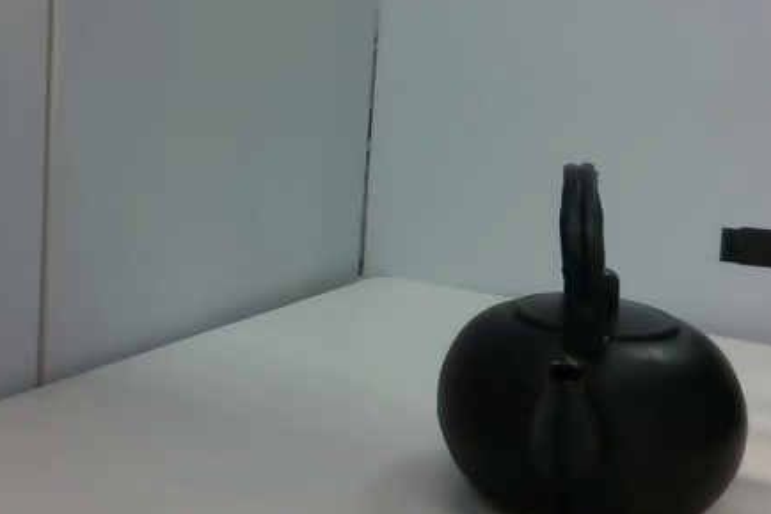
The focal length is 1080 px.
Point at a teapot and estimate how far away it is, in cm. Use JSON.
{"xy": [594, 422], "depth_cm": 43.6}
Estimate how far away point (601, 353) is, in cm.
44.1
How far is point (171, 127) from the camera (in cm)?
71.4
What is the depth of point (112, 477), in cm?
50.8
